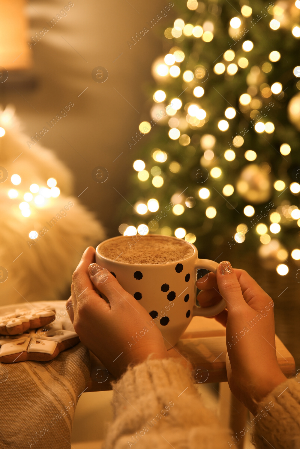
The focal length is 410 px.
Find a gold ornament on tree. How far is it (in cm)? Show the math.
Location: (255, 183)
Edge pixels: (252, 202), (257, 165)
Size in pixels = sqrt((257 - 252)^2 + (202 - 165)^2) = 37 px
Actual size: about 7.2 cm
Distance from the camera = focal length * actual size / size in pixels = 410 * 7.2 / 37 = 79.8 cm
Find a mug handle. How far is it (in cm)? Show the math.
Location: (216, 306)
Edge pixels: (206, 258), (209, 316)
Size in pixels = sqrt((209 - 206)^2 + (316 - 258)^2) = 58 px
Actual size: about 5.3 cm
Distance from the camera = focal length * actual size / size in pixels = 410 * 5.3 / 58 = 37.5 cm
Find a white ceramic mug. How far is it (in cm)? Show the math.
Location: (164, 289)
Edge pixels: (96, 250), (212, 315)
Size in pixels = sqrt((212 - 96)^2 + (315 - 250)^2) = 133 px
Actual size: about 11.3 cm
Distance from the camera = focal length * actual size / size in pixels = 410 * 11.3 / 133 = 34.8 cm
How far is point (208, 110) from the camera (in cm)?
86.1
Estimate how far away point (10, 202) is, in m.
0.662
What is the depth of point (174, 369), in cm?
31.0
